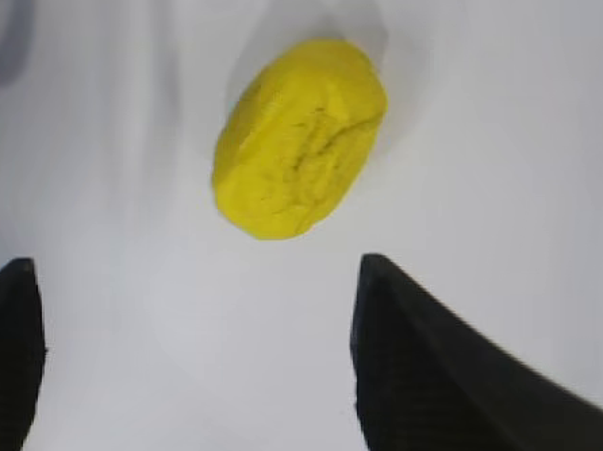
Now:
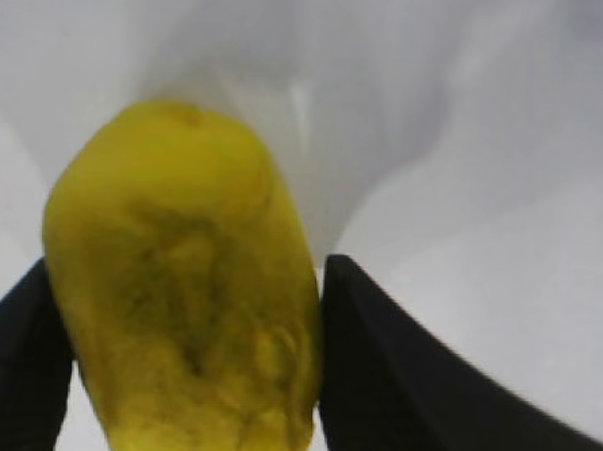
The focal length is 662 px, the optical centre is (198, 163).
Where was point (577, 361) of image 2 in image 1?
[554, 250]
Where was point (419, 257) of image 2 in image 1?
[466, 168]
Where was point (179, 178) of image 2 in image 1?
[344, 72]
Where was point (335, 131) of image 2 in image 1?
[429, 84]
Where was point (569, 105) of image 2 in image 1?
[566, 89]
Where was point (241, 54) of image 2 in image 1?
[384, 33]
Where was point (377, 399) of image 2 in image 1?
on the gripper
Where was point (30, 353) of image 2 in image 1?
on the gripper
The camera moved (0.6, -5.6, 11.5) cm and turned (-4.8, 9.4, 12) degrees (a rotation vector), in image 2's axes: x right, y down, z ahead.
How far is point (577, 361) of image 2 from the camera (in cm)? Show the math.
Same point in image 1: (554, 250)
Lens distortion: small
With the camera's turn undone = (554, 250) rotated by (4.8, -9.4, -12) degrees = (428, 131)
Disparity in y = 131 - 361 = -230 px
Pixels from centre = 131 - 163 = -32 px
Depth = (focal length × move down - pixels from centre × move ahead) / disparity = (662 × (-5.6) - (-32) × 11.5) / (-230) = (-3707.2 - (-368)) / (-230) = -3339.2 / (-230) = 14.5 cm
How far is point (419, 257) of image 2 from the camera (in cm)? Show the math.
Same point in image 1: (466, 168)
Lens distortion: small
With the camera's turn undone = (466, 168) rotated by (4.8, -9.4, -12) degrees = (338, 71)
Disparity in y = 71 - 257 = -186 px
Pixels from centre = 71 - 163 = -92 px
Depth = (focal length × move down - pixels from centre × move ahead) / disparity = (662 × (-5.6) - (-92) × 11.5) / (-186) = (-3707.2 - (-1058)) / (-186) = -2649.2 / (-186) = 14.2 cm
